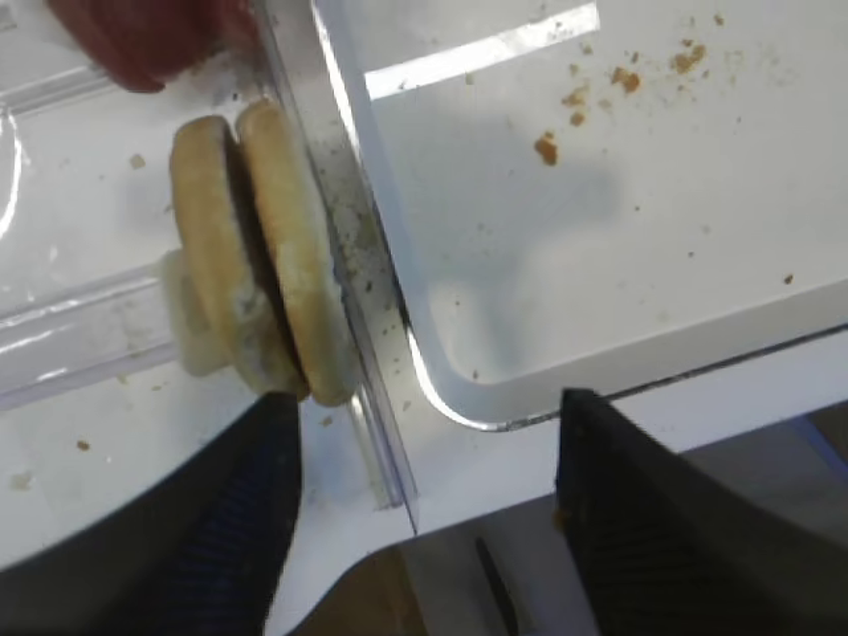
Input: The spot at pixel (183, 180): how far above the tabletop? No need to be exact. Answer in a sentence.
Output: It's 0.09 metres up.
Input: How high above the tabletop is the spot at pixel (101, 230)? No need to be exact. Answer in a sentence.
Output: It's 0.00 metres up.
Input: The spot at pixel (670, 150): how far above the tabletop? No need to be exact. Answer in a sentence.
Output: It's 0.00 metres up.
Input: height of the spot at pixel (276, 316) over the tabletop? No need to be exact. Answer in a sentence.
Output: Its height is 0.08 metres.
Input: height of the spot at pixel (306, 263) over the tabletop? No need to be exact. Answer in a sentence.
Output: It's 0.10 metres up.
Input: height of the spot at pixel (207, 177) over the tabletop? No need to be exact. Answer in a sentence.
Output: It's 0.09 metres up.
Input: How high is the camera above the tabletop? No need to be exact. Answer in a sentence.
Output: It's 0.25 metres up.
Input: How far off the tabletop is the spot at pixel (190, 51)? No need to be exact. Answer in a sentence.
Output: It's 0.03 metres up.
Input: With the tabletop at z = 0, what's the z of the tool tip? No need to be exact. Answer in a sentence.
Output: The tips are 0.13 metres up.
